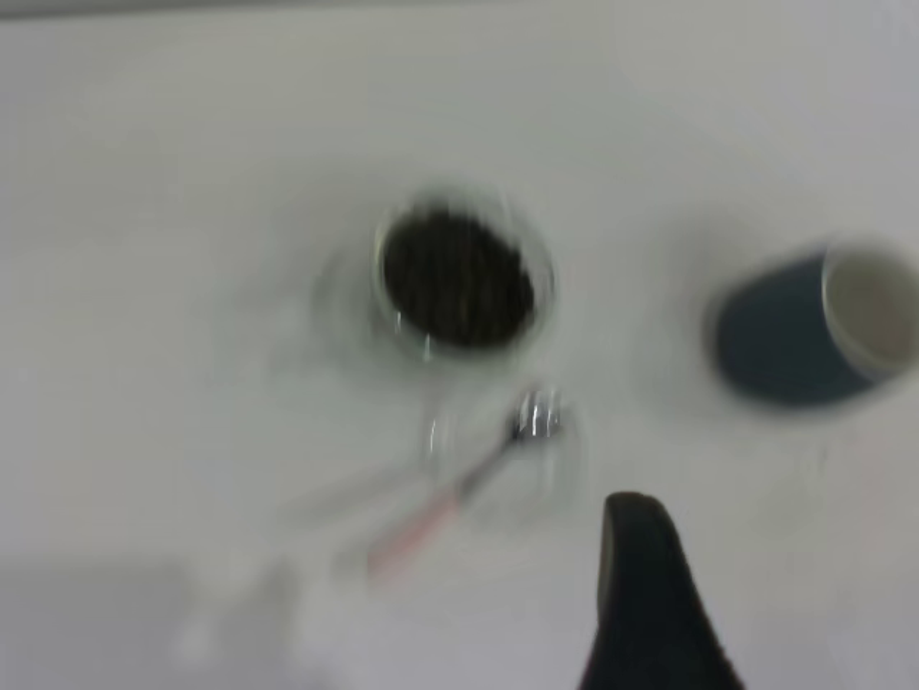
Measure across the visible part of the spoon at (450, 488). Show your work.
Actual size ~ 13.5 cm
Opposite edges: (367, 558), (559, 399)
Size in pixels = sqrt((559 - 367)**2 + (558 - 399)**2) = 249 px
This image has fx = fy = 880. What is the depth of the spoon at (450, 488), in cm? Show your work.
Depth = focal length * actual size / size in pixels = 880 * 13.5 / 249 = 47.7 cm
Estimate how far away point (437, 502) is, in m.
0.441
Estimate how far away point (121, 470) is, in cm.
39.3
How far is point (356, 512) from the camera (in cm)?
42.6
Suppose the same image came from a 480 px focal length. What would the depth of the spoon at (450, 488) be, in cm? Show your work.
Depth = focal length * actual size / size in pixels = 480 * 13.5 / 249 = 26.0 cm
